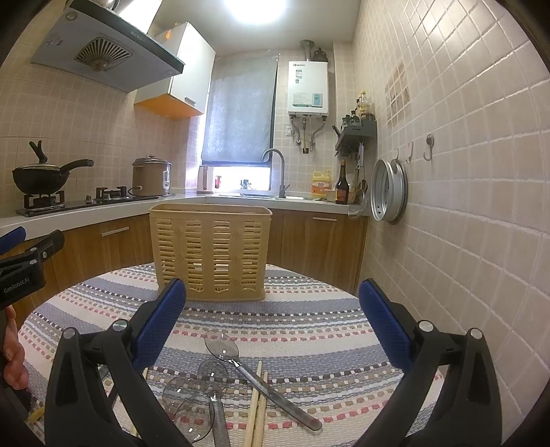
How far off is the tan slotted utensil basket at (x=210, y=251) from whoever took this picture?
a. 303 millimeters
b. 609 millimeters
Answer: a
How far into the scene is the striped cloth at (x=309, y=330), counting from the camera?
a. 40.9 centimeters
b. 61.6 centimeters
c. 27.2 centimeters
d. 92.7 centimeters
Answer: c
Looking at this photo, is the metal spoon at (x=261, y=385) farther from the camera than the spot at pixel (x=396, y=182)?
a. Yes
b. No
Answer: b
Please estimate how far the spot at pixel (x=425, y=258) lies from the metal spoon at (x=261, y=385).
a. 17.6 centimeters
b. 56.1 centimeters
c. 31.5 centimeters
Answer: b
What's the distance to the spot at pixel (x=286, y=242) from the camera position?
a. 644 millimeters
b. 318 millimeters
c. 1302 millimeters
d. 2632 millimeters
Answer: c
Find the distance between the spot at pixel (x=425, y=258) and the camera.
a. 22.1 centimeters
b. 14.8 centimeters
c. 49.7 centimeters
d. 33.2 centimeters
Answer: c
